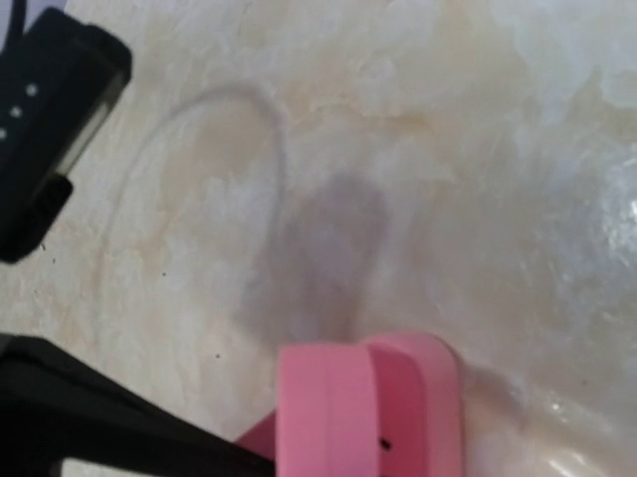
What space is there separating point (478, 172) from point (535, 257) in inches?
1.24

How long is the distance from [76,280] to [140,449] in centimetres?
24.9

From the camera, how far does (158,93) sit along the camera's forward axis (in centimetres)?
27.7

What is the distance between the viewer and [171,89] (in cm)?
26.8

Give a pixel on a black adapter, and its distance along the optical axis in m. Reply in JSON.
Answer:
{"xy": [50, 129], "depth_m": 0.088}

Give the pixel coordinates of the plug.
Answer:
(323, 417)

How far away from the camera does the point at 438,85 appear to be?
160 millimetres

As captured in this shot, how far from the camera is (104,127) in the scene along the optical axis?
320mm

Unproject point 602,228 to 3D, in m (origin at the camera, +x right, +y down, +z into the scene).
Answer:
(0.076, -0.003, 0.123)

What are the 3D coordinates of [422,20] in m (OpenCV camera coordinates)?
(0.038, -0.076, 0.167)

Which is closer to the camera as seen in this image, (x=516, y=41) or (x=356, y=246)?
(x=516, y=41)

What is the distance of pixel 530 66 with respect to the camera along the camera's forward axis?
14.0cm

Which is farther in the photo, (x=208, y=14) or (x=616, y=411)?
(x=208, y=14)

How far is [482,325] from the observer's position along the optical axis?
0.465 ft

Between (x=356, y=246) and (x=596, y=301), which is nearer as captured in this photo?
(x=596, y=301)

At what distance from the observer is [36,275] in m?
0.375

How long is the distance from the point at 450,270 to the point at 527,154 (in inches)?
1.62

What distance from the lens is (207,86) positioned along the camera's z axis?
0.805 ft

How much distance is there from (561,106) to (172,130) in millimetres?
195
